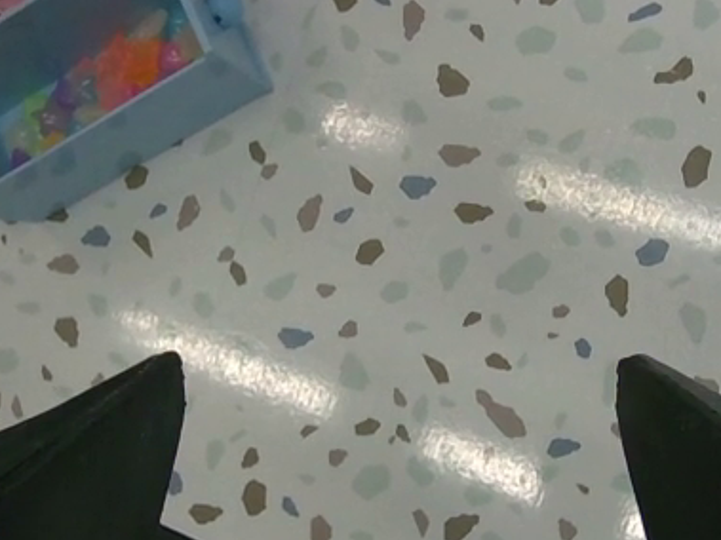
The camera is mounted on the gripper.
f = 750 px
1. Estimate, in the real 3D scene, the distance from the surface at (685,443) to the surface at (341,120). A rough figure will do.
32 cm
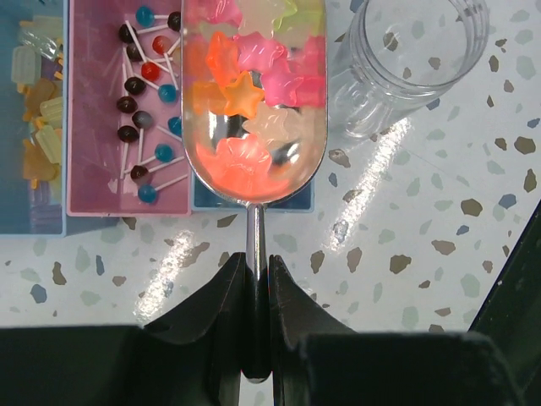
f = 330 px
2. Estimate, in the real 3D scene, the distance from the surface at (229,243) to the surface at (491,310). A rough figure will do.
23 cm
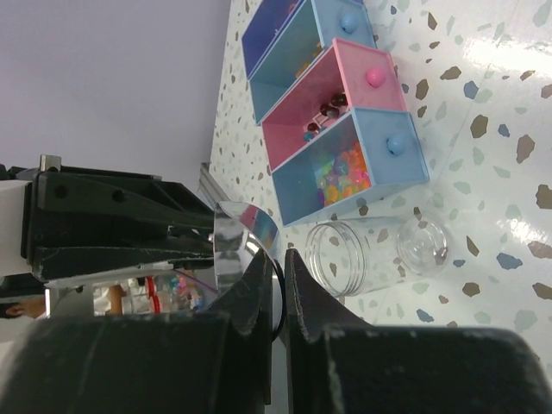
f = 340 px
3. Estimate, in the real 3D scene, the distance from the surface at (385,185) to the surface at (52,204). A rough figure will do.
25 cm
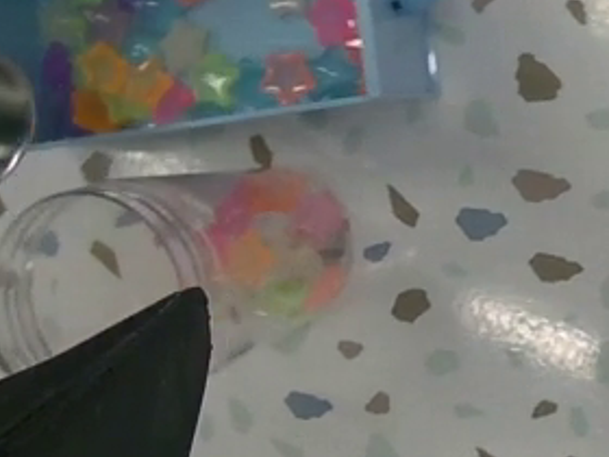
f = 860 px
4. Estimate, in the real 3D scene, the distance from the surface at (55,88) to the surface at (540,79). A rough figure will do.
19 cm
